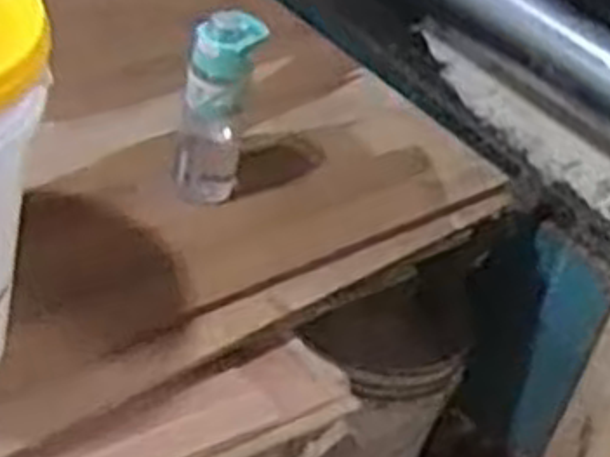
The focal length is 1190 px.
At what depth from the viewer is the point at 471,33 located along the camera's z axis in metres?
1.814

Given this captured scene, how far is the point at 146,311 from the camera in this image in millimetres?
1303

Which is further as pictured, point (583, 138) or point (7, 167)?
point (583, 138)

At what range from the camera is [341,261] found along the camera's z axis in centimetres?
137.4

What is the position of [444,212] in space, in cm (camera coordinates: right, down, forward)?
(17.4, -2.0, 149.3)

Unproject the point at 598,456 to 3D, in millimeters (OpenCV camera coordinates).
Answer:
(423, 327, 1741)

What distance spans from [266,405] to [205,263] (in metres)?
0.169

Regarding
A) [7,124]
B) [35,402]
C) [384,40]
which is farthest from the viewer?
[384,40]

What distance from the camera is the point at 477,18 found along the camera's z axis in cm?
178.7

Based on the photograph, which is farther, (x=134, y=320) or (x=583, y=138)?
(x=583, y=138)

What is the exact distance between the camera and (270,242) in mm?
1333

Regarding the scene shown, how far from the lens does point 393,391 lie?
1676 mm

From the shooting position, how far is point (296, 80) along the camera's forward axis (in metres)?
1.645

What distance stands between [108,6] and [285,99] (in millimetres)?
282

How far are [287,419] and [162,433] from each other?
13.8cm

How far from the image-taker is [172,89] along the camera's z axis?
149.7 centimetres

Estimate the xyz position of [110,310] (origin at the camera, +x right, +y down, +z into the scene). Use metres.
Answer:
(-0.212, 0.088, 1.307)

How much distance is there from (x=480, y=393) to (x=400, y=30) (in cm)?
59.4

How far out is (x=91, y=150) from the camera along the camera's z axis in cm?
146.3

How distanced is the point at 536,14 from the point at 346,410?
771 mm

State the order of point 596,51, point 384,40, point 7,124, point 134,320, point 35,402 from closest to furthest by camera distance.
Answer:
point 7,124, point 35,402, point 134,320, point 596,51, point 384,40

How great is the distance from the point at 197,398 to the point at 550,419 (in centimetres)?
72.2

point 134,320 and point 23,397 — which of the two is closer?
point 23,397
